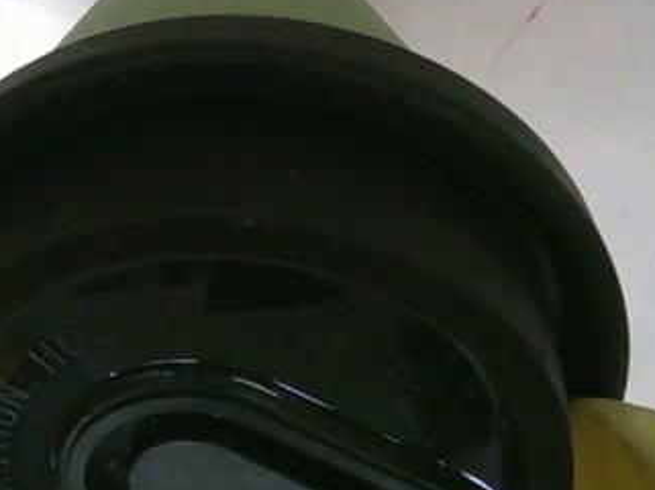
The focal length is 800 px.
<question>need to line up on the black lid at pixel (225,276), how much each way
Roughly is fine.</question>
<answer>left by 0 cm, up by 3 cm</answer>
